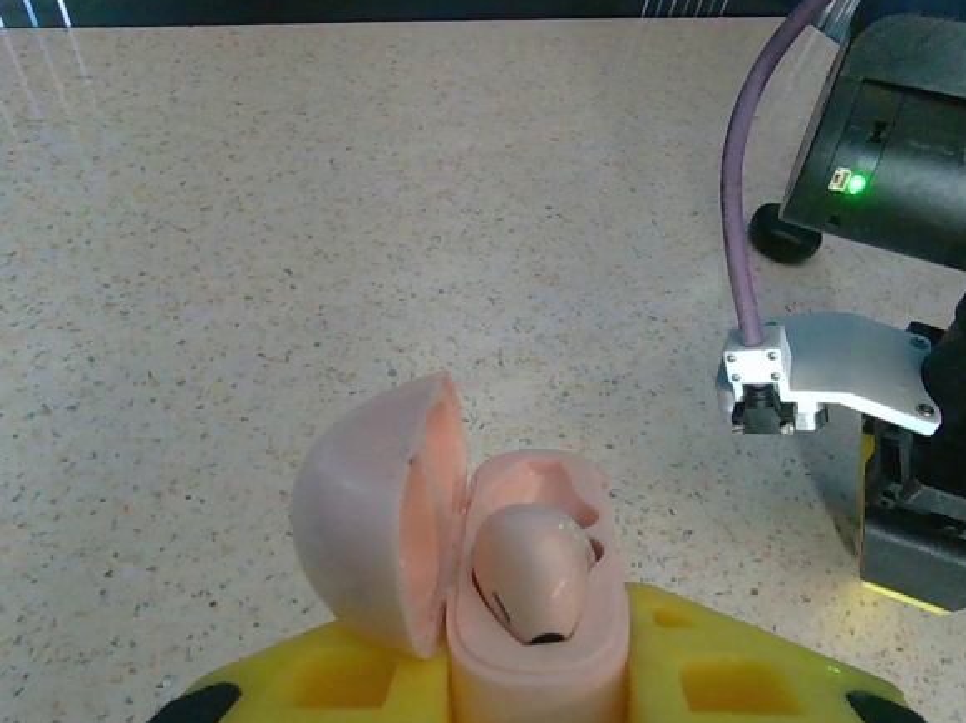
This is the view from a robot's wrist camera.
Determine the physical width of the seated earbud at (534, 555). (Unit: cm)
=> ~1.2 centimeters
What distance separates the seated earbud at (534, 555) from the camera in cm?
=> ~6.7 centimeters
